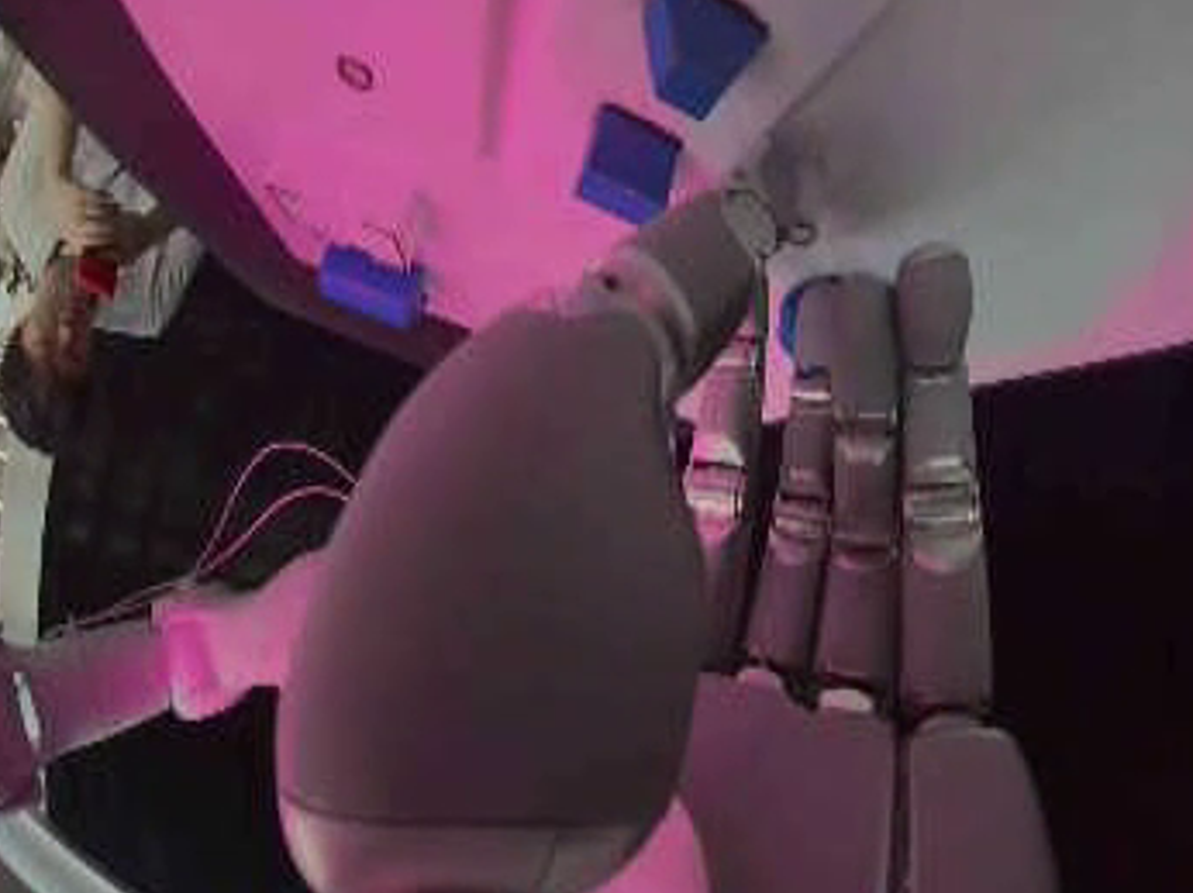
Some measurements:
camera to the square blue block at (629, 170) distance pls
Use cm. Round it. 10 cm
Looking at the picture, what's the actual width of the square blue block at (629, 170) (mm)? 19 mm
